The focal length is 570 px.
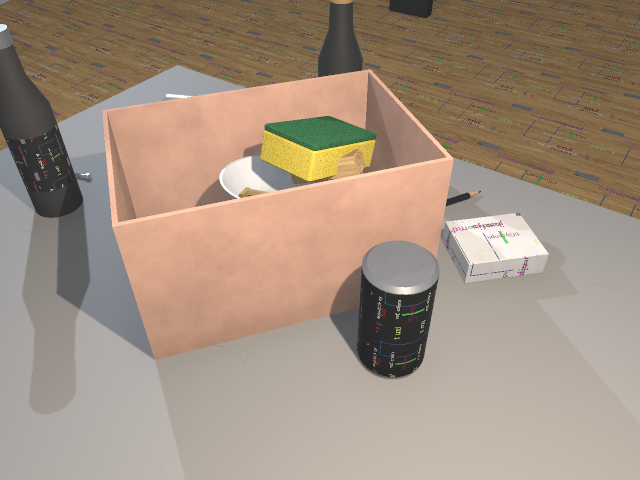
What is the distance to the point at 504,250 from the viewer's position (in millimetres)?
630

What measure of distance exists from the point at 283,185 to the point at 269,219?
14.7cm

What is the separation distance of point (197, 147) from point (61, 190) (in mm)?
199

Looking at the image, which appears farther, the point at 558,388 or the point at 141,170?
the point at 141,170

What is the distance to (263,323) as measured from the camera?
575mm

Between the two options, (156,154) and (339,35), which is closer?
(156,154)

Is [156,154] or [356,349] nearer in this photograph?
[356,349]

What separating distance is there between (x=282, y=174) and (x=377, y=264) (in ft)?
0.669

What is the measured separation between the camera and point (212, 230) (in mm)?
480

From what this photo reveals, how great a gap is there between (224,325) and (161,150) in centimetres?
21.6

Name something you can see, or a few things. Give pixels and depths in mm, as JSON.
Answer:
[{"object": "box", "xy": [494, 247], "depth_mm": 634}]

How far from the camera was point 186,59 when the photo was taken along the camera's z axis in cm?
286.1

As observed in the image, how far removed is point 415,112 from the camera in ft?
7.989

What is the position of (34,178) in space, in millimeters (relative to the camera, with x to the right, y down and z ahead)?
(-345, -74, 687)

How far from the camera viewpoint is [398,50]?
115.31 inches

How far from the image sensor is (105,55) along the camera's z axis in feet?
9.529

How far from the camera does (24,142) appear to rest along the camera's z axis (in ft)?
2.146

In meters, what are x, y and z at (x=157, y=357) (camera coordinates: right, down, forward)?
(-0.159, 0.115, 0.557)
